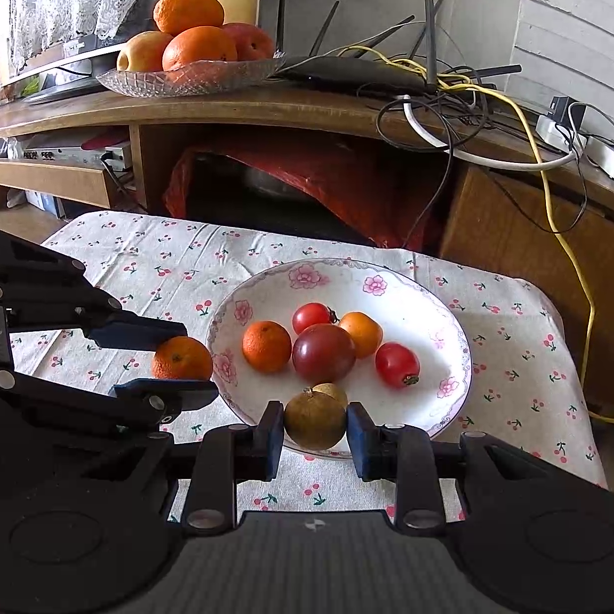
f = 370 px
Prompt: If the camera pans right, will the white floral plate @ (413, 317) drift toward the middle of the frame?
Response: Yes.

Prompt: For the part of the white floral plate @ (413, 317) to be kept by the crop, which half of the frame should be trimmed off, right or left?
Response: Left.

